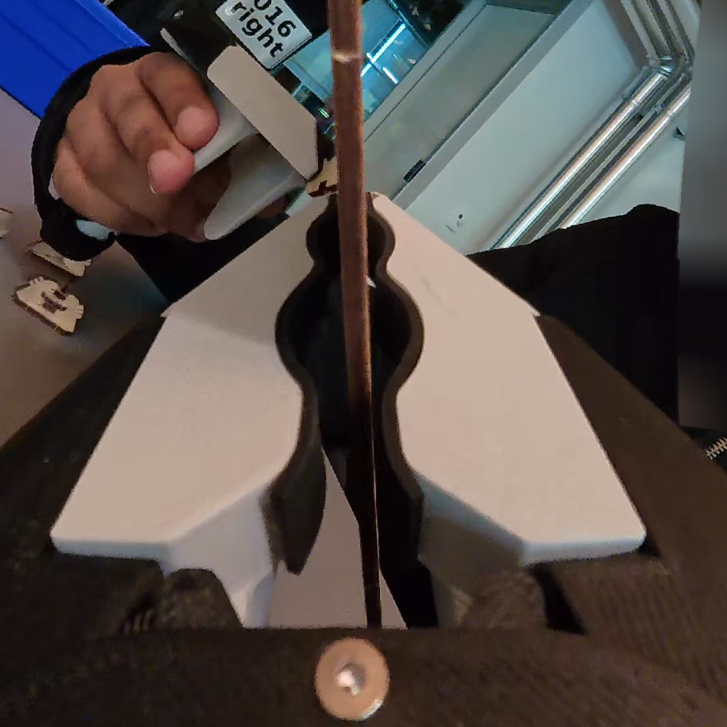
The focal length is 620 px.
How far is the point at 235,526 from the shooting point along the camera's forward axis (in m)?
0.071

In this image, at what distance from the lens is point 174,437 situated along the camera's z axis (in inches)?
3.07

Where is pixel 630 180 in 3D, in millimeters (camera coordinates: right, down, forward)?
(1422, -1001, 3171)

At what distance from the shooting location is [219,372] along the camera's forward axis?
8.6 cm

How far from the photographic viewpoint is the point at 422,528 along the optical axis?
0.076 metres

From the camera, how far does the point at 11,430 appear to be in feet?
0.729

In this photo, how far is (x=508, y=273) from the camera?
1.534 ft

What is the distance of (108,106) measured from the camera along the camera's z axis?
23.7cm

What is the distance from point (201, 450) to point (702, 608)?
5.5 centimetres

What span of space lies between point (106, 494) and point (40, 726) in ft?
0.079

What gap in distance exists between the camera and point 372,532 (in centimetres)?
11.4

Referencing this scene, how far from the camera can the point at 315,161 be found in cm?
17.5

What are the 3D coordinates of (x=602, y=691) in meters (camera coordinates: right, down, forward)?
(0.019, 0.025, 0.055)

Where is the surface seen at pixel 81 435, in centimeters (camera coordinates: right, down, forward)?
(-3.5, 0.8, 7.8)
